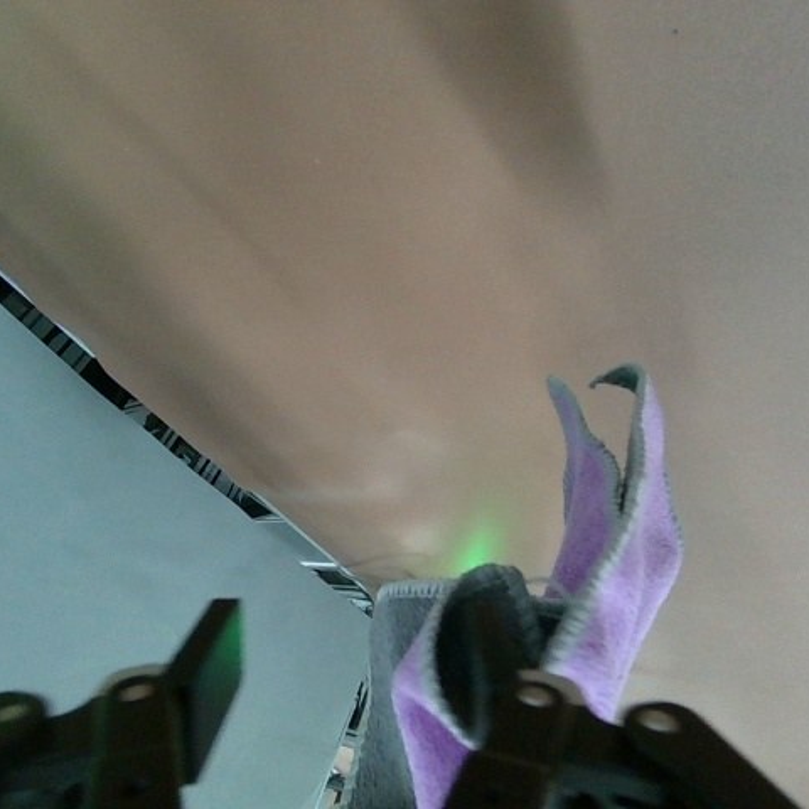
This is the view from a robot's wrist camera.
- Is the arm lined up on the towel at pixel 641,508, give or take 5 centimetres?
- No
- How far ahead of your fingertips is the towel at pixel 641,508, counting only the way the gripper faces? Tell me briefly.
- Estimated 2.7 centimetres.
